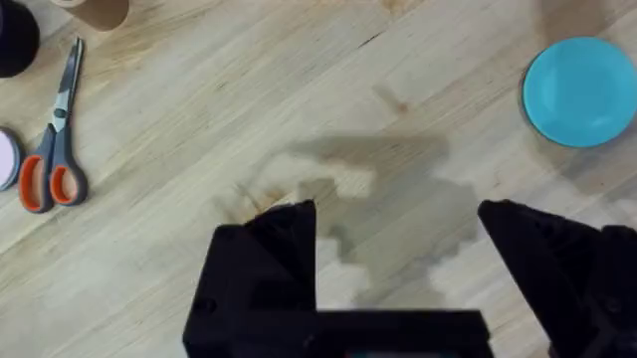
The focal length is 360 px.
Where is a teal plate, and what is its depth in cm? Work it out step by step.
Location: (580, 81)
Opposite edges: (579, 38), (579, 146)
Span in the image = 146 - 38 = 108 px
Actual span ~ 11.4 cm
Depth = focal length * actual span / span in the image = 360 * 11.4 / 108 = 38.0 cm
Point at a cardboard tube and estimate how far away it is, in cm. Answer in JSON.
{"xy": [103, 14], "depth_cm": 40.4}
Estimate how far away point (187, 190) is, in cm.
42.0
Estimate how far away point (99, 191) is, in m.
0.429
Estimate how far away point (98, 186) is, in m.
0.429
